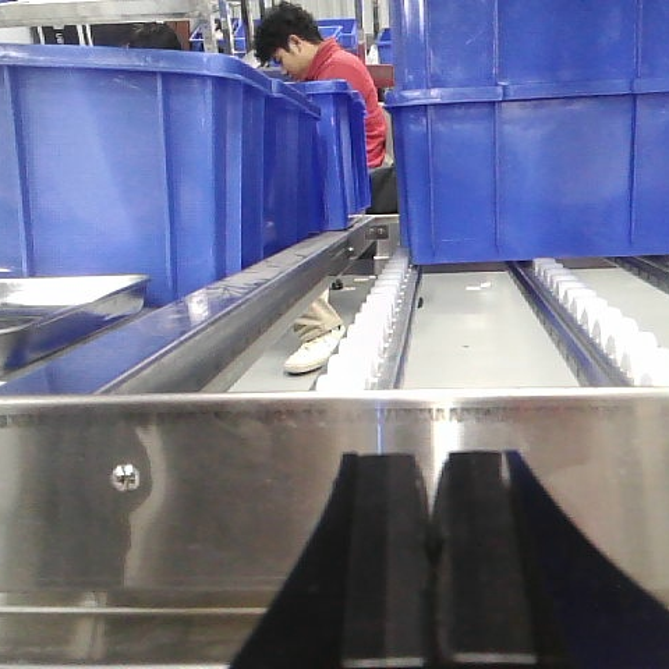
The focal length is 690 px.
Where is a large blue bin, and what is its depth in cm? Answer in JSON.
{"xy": [343, 131], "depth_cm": 99.0}
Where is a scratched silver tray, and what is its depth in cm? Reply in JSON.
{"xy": [39, 324], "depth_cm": 35.0}
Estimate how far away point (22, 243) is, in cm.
48.5
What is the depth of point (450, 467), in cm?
10.6
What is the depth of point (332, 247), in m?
0.783
